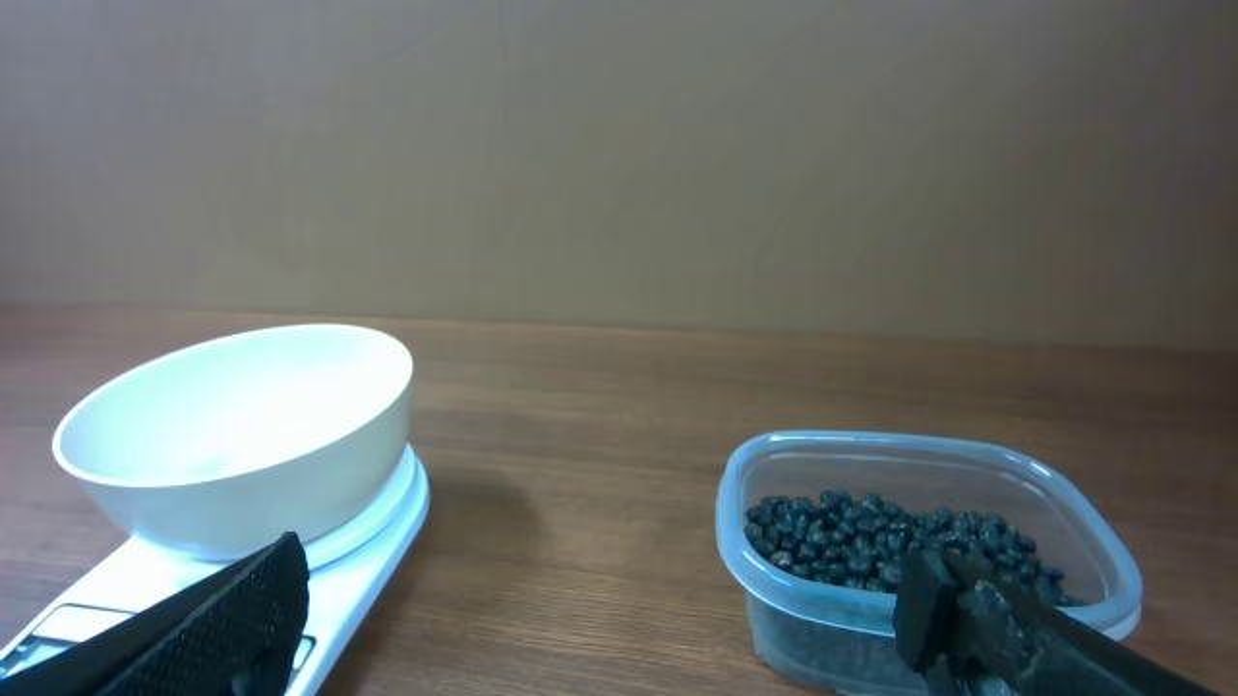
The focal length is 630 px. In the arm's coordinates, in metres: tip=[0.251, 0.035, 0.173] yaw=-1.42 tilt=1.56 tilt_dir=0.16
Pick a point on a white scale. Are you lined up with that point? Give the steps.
White scale: at (354, 553)
Where the gripper would land if lowered straight down: below the picture
Error right in the picture ~ -0.141 m
Error up in the picture ~ 0.178 m
Picture right, in the arm's axes = (cos(yaw), sin(yaw)) = (cos(-1.42), sin(-1.42)) = (0.150, -0.989)
Picture up, in the arm's axes = (-sin(yaw), cos(yaw)) = (0.989, 0.150)
Move = error right * picture right + error up * picture up = -0.141 * (0.150, -0.989) + 0.178 * (0.989, 0.150) = (0.155, 0.166) m
Target = tip + move = (0.251, 0.035) + (0.155, 0.166) = (0.406, 0.201) m
Length of the move = sqrt(0.155**2 + 0.166**2) = 0.227 m
Lined up (within 0.02 m)? 0.227 >= 0.02, so no
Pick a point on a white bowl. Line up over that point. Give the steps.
White bowl: at (229, 447)
Where the gripper would land if lowered straight down: below the picture
Error right in the picture ~ -0.241 m
Error up in the picture ~ 0.246 m
Picture right, in the arm's axes = (cos(yaw), sin(yaw)) = (cos(-1.42), sin(-1.42)) = (0.150, -0.989)
Picture up, in the arm's axes = (-sin(yaw), cos(yaw)) = (0.989, 0.150)
Move = error right * picture right + error up * picture up = -0.241 * (0.150, -0.989) + 0.246 * (0.989, 0.150) = (0.207, 0.275) m
Target = tip + move = (0.251, 0.035) + (0.207, 0.275) = (0.458, 0.310) m
Length of the move = sqrt(0.207**2 + 0.275**2) = 0.344 m
Lined up before the move (within 0.02 m)? 0.344 >= 0.02, so no
